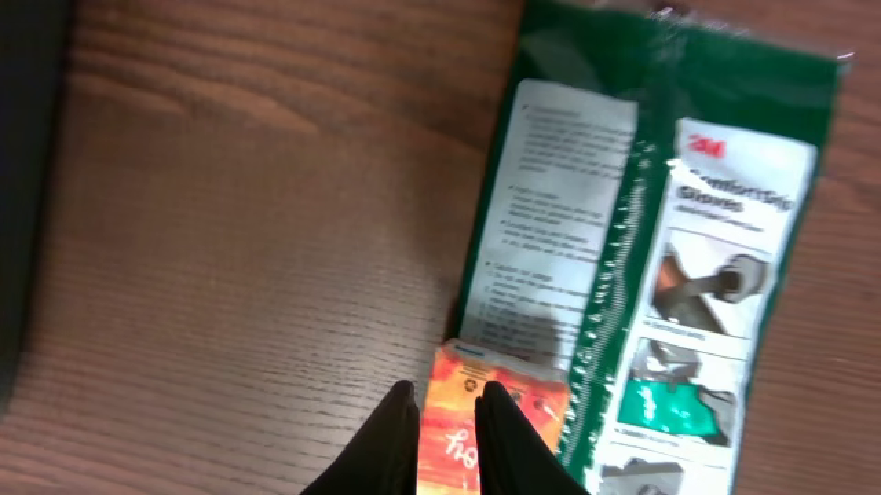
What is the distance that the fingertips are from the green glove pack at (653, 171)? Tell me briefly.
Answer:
It's 14.3 centimeters.
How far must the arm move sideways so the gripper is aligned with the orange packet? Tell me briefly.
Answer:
For the orange packet: 1.1 centimeters right.
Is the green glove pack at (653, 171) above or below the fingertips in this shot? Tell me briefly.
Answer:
In the shot, the green glove pack at (653, 171) is above the fingertips.
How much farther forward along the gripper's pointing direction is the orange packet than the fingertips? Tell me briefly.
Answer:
Approximately 6.0 centimeters.
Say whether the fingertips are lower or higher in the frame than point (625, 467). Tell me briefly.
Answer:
The fingertips are higher in the frame.
